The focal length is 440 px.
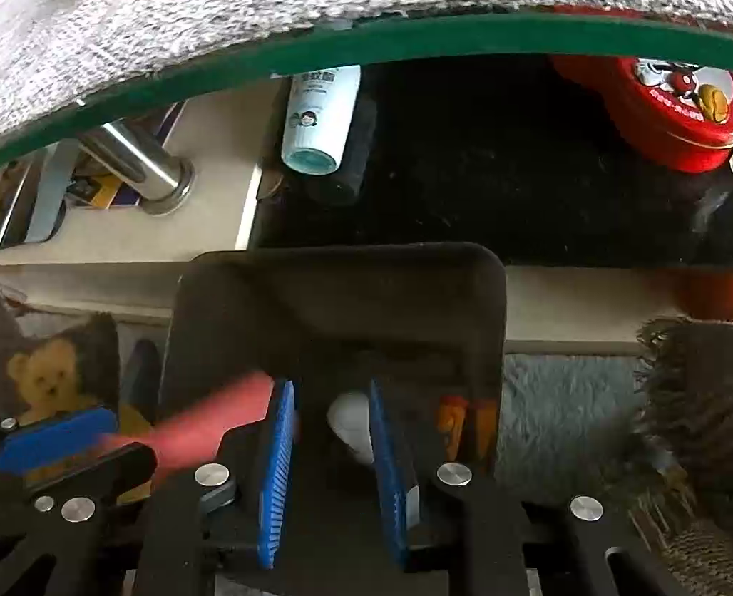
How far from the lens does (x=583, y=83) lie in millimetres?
244

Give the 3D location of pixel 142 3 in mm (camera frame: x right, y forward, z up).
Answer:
(-74, 110, 100)

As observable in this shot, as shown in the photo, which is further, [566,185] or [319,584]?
[566,185]

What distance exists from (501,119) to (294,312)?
0.179 metres

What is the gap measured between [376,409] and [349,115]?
0.699 ft

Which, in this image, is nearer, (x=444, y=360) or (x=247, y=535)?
(x=247, y=535)

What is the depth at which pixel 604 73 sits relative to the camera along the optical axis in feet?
0.716

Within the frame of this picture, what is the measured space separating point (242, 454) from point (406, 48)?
0.302 ft

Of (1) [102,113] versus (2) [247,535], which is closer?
(2) [247,535]

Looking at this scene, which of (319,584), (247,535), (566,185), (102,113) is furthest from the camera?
(566,185)

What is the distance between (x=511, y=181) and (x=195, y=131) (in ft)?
0.798

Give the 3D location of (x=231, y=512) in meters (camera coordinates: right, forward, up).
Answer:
(-0.023, 0.070, -0.039)

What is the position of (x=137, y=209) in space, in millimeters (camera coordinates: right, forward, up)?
(-178, 306, 69)

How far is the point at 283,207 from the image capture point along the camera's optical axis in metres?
0.281

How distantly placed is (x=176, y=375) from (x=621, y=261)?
26.5 cm

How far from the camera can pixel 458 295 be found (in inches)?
8.27

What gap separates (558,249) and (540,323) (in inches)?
2.58

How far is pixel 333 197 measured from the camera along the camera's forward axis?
0.273 m

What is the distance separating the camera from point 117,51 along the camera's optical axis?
102mm

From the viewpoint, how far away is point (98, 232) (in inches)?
12.28

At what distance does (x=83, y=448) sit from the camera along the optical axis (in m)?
0.150

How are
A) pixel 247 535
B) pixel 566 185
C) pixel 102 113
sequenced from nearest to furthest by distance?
pixel 247 535, pixel 102 113, pixel 566 185

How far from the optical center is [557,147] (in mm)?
244
